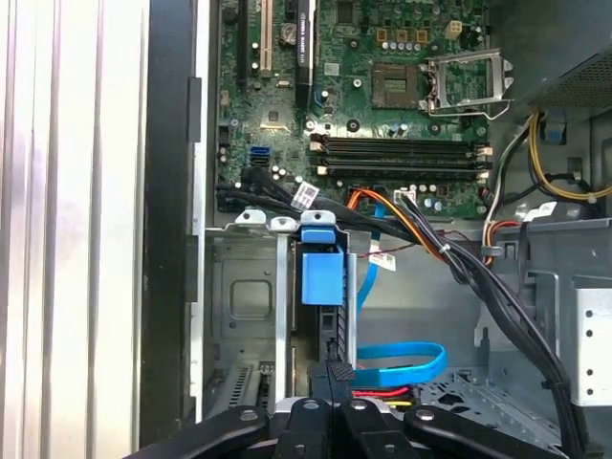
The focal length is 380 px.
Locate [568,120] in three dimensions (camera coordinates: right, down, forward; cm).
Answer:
(24.9, -10.8, 35.4)

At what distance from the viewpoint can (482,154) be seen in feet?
1.075

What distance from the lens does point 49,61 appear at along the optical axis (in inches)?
13.62

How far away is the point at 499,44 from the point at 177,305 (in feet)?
1.164

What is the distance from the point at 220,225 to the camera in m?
0.332

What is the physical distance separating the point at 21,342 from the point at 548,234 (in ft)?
1.437

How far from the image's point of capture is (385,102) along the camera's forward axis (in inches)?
13.34

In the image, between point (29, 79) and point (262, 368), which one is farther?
point (29, 79)

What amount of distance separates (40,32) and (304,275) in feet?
1.170

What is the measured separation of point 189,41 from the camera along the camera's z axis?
177 mm

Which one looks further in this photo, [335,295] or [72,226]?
[72,226]

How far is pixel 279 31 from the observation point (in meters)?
0.335

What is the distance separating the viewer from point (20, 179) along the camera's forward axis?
1.113 feet

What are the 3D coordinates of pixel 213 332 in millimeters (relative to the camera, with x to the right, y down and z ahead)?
(-81, 87, 337)

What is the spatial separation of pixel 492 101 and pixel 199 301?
0.956 ft

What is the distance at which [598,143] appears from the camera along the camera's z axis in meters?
0.353

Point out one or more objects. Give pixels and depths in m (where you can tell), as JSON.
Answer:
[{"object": "disk", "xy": [318, 273], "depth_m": 0.192}, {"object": "blue flat cable", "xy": [404, 376]}]

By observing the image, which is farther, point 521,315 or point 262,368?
point 262,368
